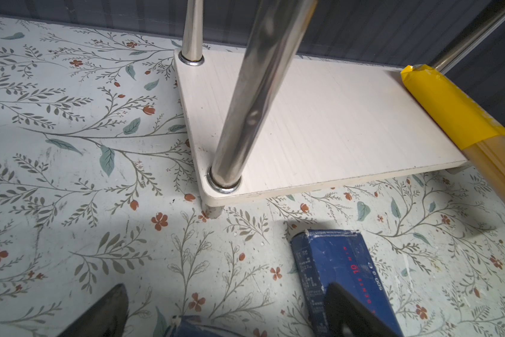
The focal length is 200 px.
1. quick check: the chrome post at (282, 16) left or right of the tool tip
right
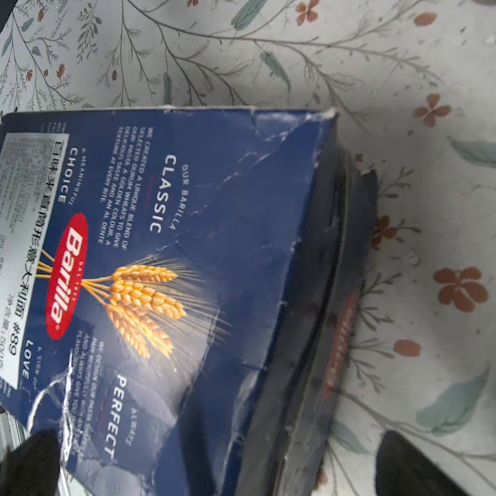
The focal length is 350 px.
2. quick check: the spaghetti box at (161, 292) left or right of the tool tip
left
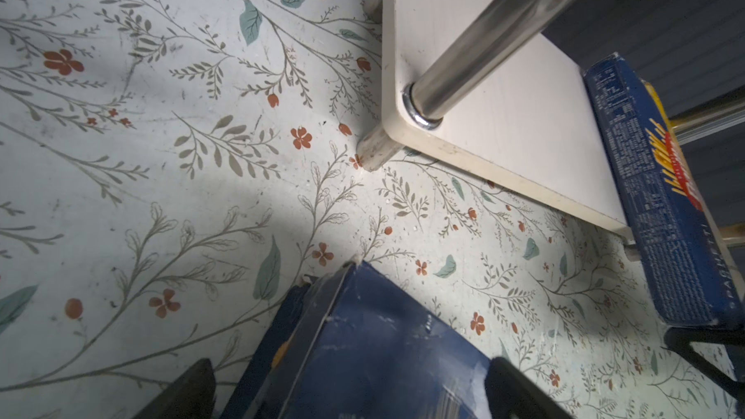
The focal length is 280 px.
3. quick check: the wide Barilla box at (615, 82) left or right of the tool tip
right
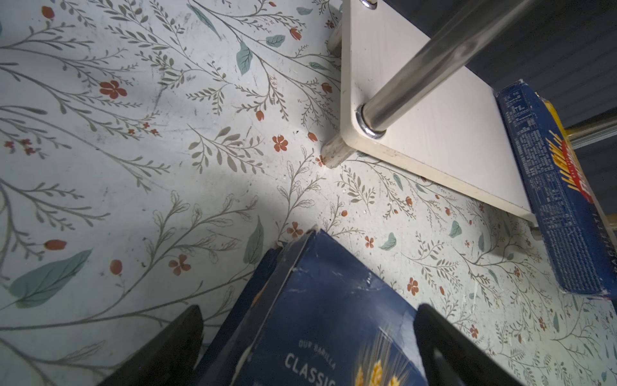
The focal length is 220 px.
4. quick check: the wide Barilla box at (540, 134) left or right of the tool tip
right
